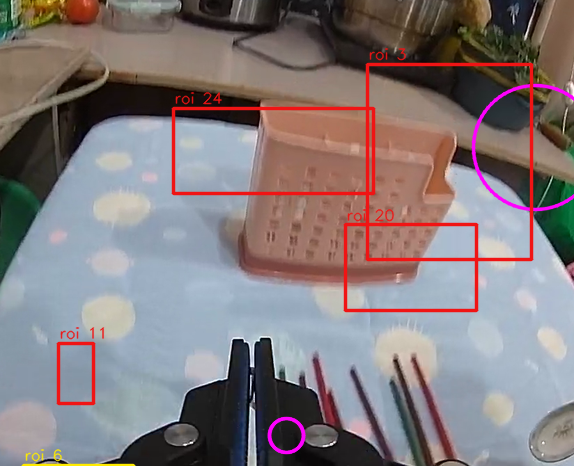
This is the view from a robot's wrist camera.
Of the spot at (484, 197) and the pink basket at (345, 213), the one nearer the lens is the pink basket at (345, 213).
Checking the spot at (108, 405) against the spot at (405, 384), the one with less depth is the spot at (108, 405).
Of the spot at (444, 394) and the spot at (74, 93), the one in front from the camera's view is the spot at (444, 394).
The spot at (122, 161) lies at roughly 492 millimetres from the camera.
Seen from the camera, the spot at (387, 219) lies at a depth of 370 millimetres.
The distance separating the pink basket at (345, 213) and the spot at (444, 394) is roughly 180 millimetres.
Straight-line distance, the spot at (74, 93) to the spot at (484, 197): 608 millimetres.
